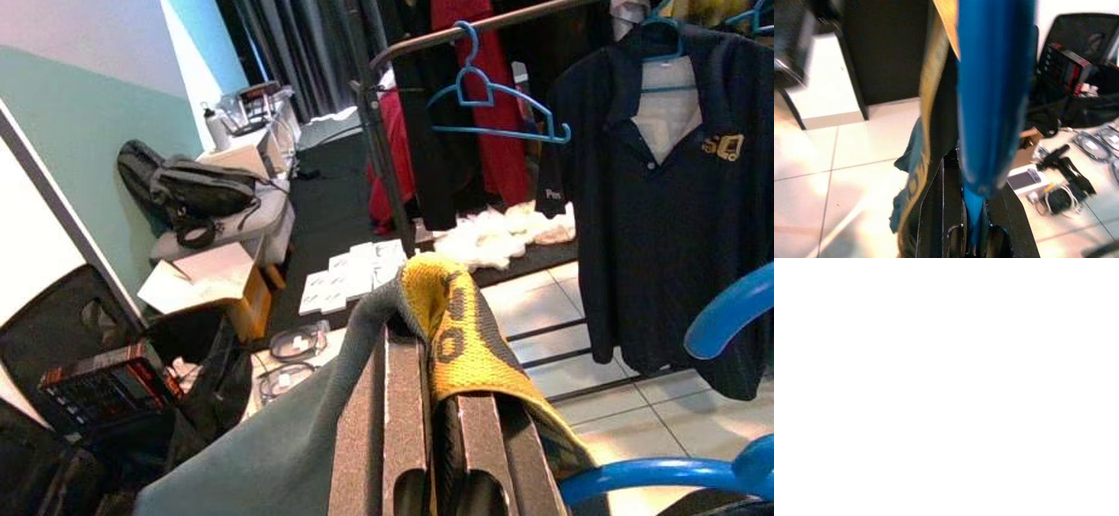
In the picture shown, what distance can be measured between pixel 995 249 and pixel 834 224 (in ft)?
3.43

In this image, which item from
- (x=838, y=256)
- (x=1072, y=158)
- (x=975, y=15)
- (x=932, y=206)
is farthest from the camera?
(x=1072, y=158)

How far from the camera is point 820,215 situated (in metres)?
0.96

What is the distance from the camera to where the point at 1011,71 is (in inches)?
2.10

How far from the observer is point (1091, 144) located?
119.7cm

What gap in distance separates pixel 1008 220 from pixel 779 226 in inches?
45.70

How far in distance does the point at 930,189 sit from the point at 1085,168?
123.2cm

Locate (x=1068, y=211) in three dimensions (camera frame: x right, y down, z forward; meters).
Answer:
(0.497, 0.336, 0.945)

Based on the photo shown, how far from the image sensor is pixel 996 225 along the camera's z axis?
66 mm

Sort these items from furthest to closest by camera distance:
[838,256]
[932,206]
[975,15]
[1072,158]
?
[1072,158] → [838,256] → [932,206] → [975,15]

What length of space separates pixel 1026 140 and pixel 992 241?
97.0cm

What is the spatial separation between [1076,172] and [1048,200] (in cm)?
23.1

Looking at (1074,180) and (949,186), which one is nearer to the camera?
(949,186)

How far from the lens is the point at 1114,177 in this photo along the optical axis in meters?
1.07

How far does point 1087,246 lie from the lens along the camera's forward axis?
0.85m

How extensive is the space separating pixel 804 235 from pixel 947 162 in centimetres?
107.3

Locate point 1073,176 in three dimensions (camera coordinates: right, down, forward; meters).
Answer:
(0.562, 0.211, 1.029)

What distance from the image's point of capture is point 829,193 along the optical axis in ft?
3.35

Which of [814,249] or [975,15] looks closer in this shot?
[975,15]

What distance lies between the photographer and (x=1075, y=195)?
96.7 cm

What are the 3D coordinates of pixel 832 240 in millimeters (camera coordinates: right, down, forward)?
(-444, 433, 890)

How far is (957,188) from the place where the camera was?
0.07 metres

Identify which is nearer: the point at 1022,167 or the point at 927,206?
the point at 927,206
